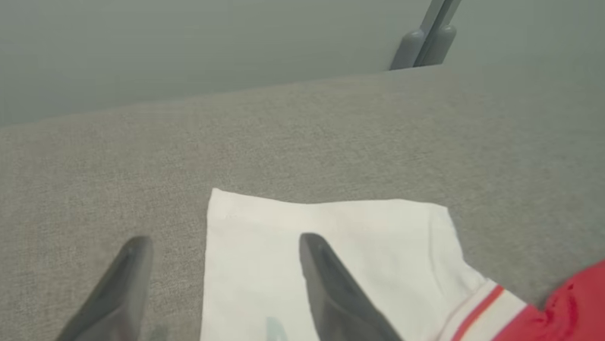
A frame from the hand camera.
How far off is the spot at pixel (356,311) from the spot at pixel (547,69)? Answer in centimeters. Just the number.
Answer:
41.7
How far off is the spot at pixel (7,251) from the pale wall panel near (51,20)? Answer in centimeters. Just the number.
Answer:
40.8
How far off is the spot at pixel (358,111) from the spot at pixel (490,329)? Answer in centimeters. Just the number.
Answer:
16.7
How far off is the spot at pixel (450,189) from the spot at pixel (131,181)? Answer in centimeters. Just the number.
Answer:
19.0
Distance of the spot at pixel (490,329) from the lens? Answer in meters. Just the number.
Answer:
0.177
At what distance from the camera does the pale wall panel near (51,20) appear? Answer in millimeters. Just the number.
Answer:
438
